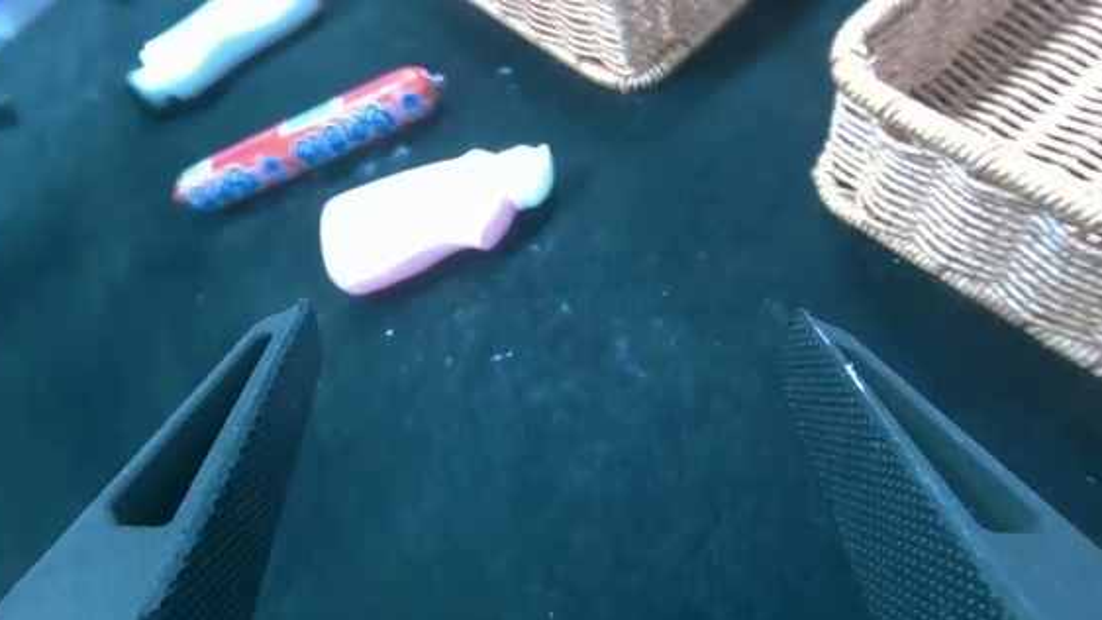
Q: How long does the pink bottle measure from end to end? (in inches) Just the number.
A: 4.7
